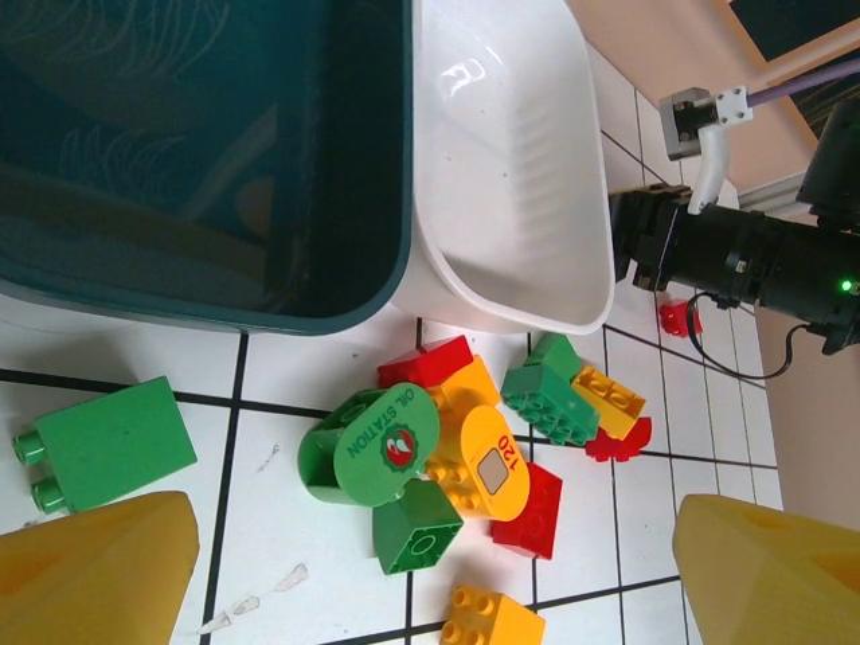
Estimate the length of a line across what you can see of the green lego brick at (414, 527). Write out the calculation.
Physical size ≈ 4.2 cm
Endpoints: (376, 553), (451, 503)
Apparent size = √((451 − 376)² + (553 − 503)²) = 90 px
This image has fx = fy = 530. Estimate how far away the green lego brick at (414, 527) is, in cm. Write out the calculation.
Depth = focal length × physical size ÷ apparent size = 530 × 4.2 ÷ 90 = 24.7 cm
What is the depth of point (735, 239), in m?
0.33
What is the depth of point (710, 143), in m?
0.33
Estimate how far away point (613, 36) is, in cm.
52.3
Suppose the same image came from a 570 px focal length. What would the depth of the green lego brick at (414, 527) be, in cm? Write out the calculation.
Depth = focal length × physical size ÷ apparent size = 570 × 4.2 ÷ 90 = 26.6 cm
